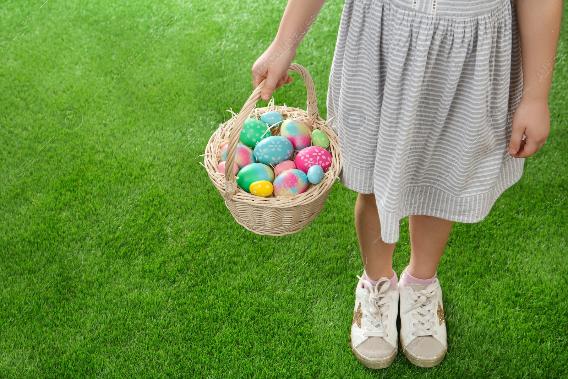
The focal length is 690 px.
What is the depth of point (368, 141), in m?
0.934
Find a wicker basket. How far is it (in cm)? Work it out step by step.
Position in the image: (271, 206)
Edge pixels: (266, 233), (292, 63)
Apparent span = √((292 − 266)² + (233 − 63)²) = 172 px
Actual span ≈ 26.1 cm
Distance = focal length × actual span ÷ apparent span = 690 × 26.1 ÷ 172 = 104.7 cm
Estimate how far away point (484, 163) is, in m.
0.923
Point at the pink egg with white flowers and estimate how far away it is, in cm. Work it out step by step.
Position in the image: (313, 158)
Edge pixels: (295, 160), (331, 157)
Apparent span = √((331 − 295)² + (160 − 157)²) = 36 px
Actual span ≈ 5.7 cm
Distance = focal length × actual span ÷ apparent span = 690 × 5.7 ÷ 36 = 109.2 cm
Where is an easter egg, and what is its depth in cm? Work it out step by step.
Position in the image: (274, 150)
Edge pixels: (254, 153), (293, 146)
Apparent span = √((293 − 254)² + (153 − 146)²) = 40 px
Actual span ≈ 6.4 cm
Distance = focal length × actual span ÷ apparent span = 690 × 6.4 ÷ 40 = 110.4 cm
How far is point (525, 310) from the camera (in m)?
1.172
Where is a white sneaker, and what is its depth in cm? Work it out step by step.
Position in the image: (375, 324)
Edge pixels: (375, 367), (382, 277)
Apparent span = √((382 − 375)² + (367 − 277)²) = 90 px
Actual span ≈ 14.7 cm
Distance = focal length × actual span ÷ apparent span = 690 × 14.7 ÷ 90 = 112.7 cm
